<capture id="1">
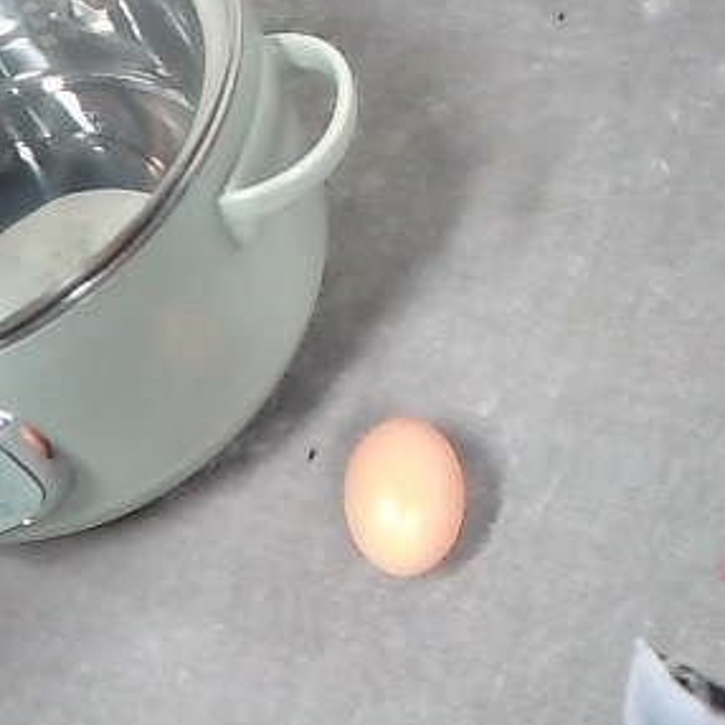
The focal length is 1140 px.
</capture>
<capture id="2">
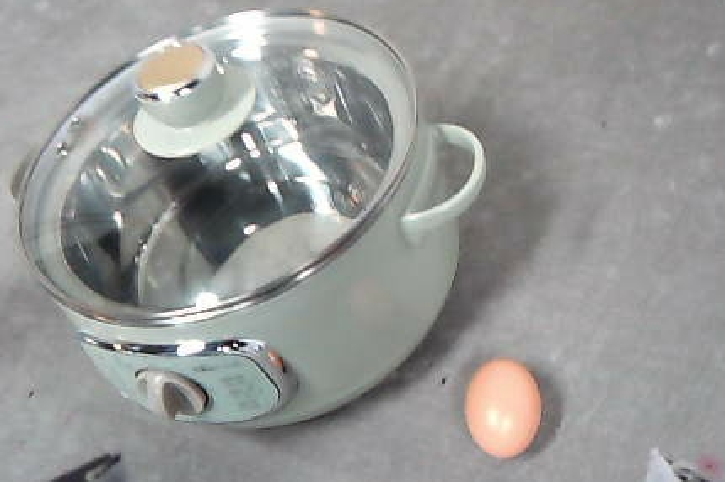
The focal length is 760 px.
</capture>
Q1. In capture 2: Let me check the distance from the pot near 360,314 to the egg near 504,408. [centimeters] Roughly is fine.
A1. Somewhere around 9 cm.

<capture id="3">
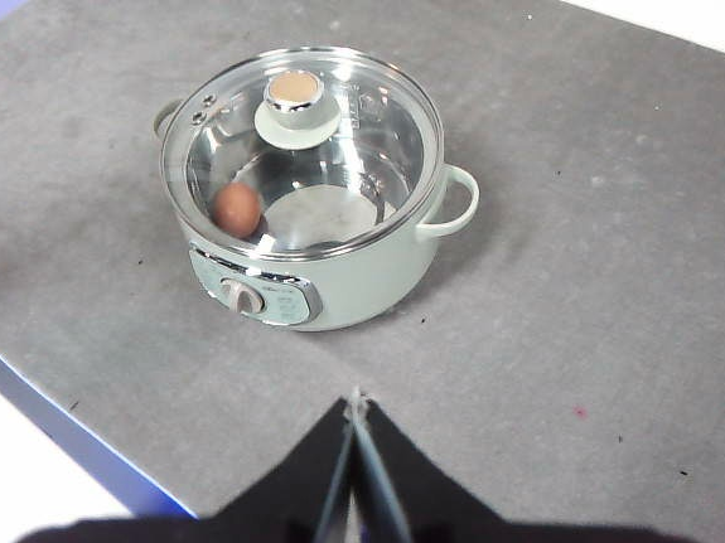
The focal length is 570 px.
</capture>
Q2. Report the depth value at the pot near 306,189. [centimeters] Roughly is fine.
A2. Close to 59 cm.

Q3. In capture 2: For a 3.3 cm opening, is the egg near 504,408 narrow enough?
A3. No.

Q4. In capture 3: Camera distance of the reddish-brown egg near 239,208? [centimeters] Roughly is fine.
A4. Depth: 51 cm.

